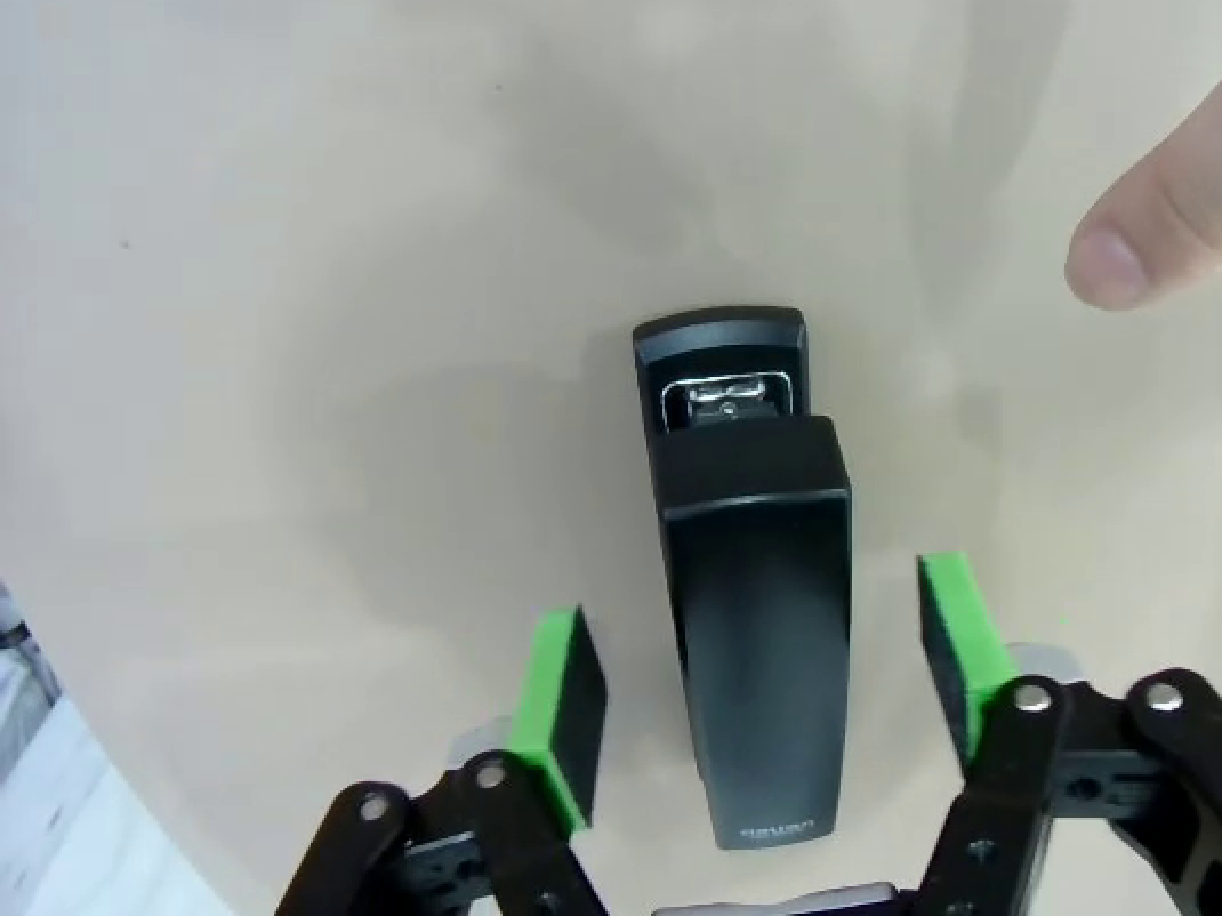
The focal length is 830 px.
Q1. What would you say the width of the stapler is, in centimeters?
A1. 2.8

